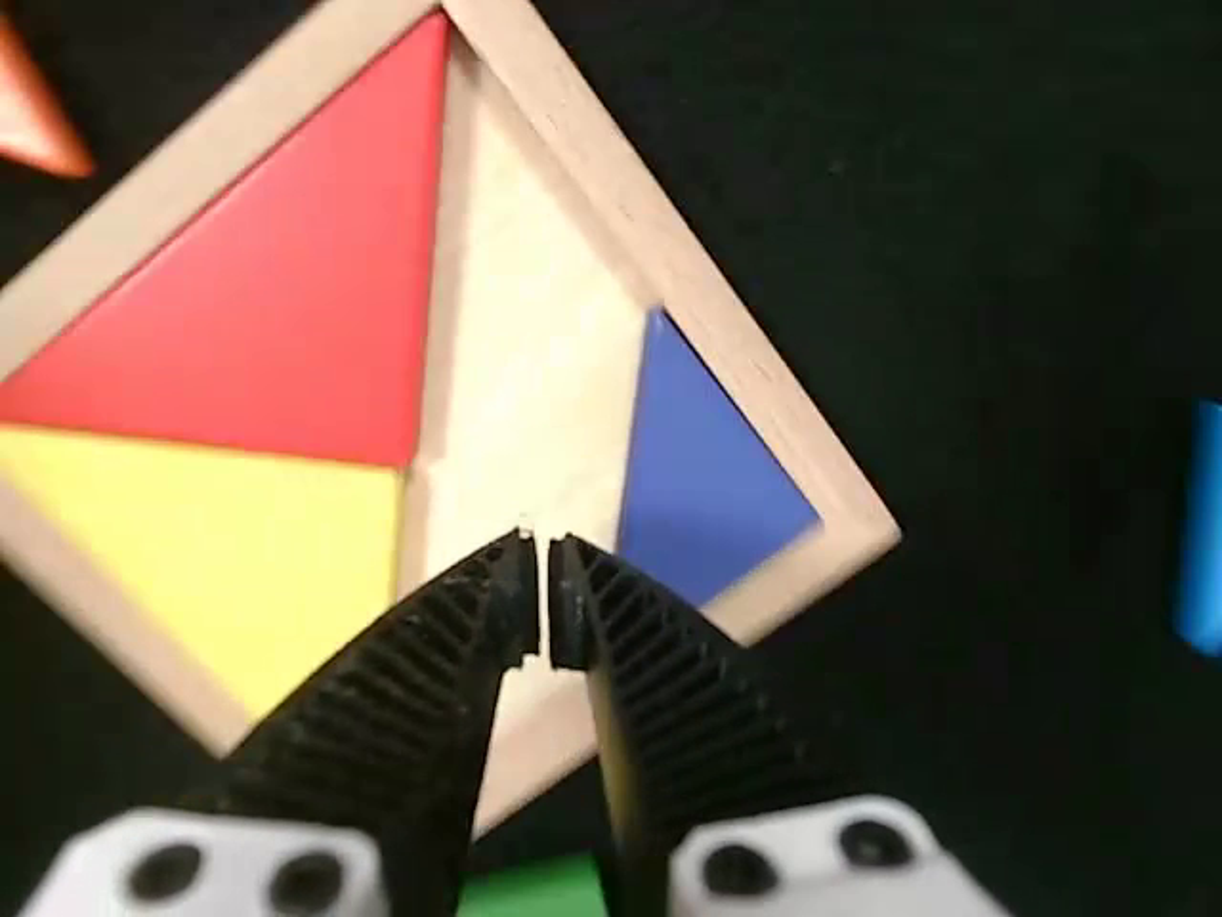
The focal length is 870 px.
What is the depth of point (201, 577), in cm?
14.9
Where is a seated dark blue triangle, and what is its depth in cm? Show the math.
Location: (707, 470)
Edges: (623, 504), (742, 414)
Size in the image = sqrt((742 - 623)^2 + (504 - 414)^2) = 149 px
Physical size: about 2.6 cm
Distance from the camera = focal length * physical size / size in the image = 870 * 2.6 / 149 = 15.2 cm
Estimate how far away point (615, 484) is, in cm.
15.6
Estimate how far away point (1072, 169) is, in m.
0.150
